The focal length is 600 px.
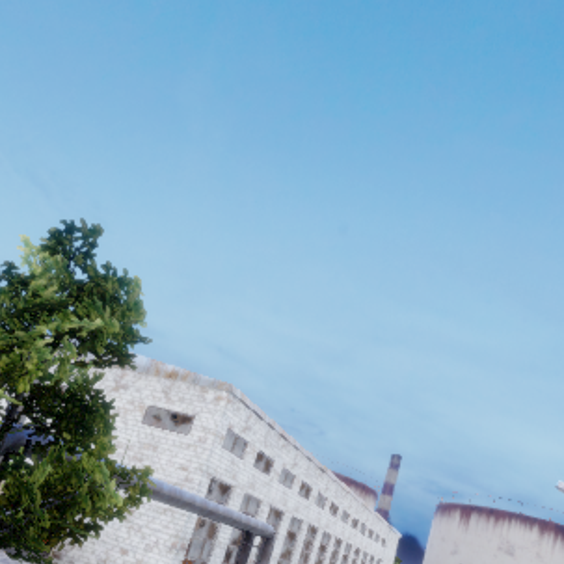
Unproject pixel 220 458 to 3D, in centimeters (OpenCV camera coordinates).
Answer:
(-313, 923, 2941)

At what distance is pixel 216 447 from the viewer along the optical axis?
2894 cm

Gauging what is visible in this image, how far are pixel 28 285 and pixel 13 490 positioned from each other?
143 inches

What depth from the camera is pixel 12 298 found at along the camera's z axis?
11243 mm

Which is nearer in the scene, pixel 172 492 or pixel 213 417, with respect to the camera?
pixel 172 492

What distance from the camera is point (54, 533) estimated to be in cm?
987

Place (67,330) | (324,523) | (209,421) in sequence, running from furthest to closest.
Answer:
(324,523) → (209,421) → (67,330)

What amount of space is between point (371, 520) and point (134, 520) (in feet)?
138

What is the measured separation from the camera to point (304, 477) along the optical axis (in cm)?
4113

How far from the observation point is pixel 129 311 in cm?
1216

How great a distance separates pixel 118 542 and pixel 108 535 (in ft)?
2.21

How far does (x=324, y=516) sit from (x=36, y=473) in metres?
40.7

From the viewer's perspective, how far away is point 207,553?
29594 mm

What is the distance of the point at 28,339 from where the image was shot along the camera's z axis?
30.9 ft

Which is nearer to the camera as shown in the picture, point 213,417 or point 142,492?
point 142,492

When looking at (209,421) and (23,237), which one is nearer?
(23,237)

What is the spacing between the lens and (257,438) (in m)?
33.2

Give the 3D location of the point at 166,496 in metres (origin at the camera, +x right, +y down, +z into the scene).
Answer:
(-3.46, 6.54, 17.19)

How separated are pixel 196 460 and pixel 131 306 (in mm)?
18757

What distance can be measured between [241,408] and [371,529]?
1630 inches

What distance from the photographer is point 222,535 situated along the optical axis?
30.4 m

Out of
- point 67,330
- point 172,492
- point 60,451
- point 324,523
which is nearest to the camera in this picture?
point 60,451

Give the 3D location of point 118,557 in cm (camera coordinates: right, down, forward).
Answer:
(-783, 1331, 2698)
